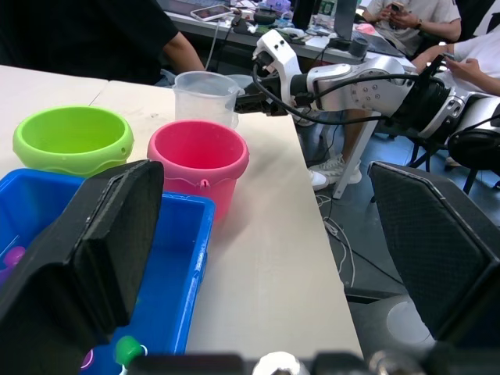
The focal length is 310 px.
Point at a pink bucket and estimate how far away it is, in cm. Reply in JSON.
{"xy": [201, 154], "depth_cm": 37.9}
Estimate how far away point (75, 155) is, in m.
0.28
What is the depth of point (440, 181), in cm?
7.4
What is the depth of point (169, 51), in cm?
90.2
